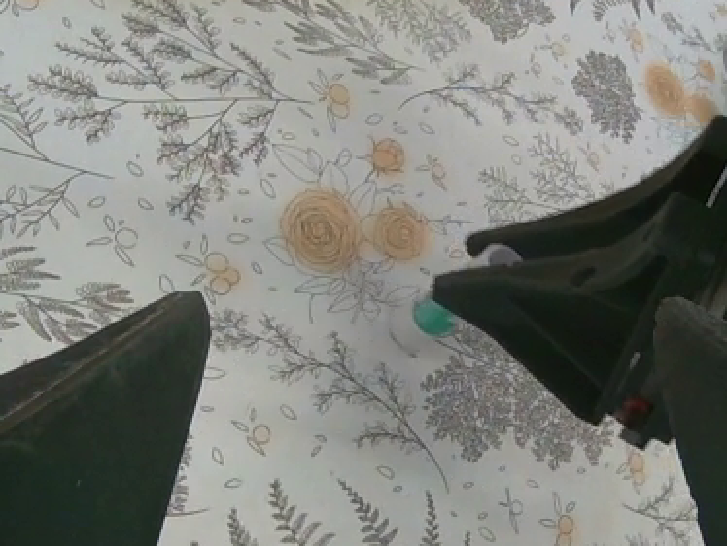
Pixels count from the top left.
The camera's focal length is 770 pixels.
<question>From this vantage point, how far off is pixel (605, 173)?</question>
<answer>44.9cm.</answer>
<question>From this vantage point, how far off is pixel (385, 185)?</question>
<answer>37.2cm.</answer>
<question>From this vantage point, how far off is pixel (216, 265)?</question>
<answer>32.3cm.</answer>
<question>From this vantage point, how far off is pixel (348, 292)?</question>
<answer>34.9cm.</answer>
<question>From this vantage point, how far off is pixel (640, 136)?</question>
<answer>47.3cm.</answer>
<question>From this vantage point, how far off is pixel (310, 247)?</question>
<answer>34.5cm.</answer>
